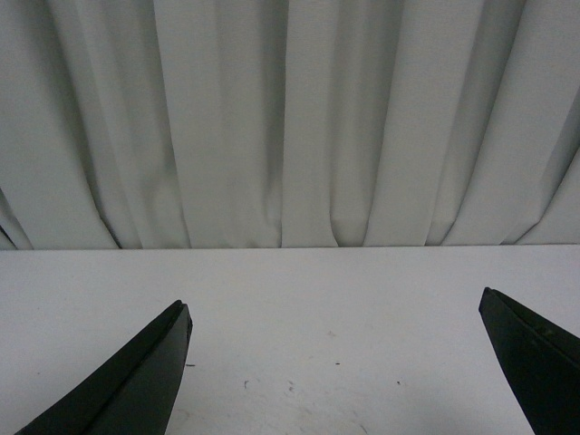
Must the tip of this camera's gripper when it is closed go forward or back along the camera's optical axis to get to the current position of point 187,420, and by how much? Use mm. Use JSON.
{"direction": "forward", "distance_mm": 243}

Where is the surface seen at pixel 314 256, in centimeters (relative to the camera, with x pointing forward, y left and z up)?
(57.4, -3.9, -5.4)

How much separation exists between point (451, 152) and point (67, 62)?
19.98 inches

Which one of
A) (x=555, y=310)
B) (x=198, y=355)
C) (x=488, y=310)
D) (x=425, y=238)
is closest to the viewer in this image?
(x=488, y=310)

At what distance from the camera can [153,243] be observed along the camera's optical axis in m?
0.581

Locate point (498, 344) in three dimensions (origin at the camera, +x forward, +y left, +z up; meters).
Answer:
(0.092, -0.054, -0.032)

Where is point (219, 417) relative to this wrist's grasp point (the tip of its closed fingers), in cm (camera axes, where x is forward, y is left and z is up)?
(24.5, 7.6, -16.6)

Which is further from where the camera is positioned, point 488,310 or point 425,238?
point 425,238

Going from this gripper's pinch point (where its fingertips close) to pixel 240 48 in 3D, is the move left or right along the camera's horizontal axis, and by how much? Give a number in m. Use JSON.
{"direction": "left", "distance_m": 0.063}

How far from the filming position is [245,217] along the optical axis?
0.547 meters

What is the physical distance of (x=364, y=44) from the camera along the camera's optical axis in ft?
1.358

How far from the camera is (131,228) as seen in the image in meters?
0.569

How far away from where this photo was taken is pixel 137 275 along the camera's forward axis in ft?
1.746

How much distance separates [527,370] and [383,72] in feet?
1.367

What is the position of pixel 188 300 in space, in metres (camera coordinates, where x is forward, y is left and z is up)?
(0.487, 0.137, -0.106)

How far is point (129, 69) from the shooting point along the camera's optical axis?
415 millimetres

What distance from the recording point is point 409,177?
49.2cm

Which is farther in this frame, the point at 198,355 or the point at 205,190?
the point at 205,190

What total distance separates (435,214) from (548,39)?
25.5cm

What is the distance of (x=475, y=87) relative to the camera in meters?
0.445

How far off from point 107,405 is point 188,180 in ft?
1.487

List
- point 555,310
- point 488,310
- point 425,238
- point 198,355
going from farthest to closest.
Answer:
point 425,238, point 555,310, point 198,355, point 488,310

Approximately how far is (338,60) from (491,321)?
382mm

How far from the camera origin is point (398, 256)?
570 mm

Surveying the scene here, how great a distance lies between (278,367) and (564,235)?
51.3 cm

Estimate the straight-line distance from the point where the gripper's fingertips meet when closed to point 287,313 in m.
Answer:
0.378
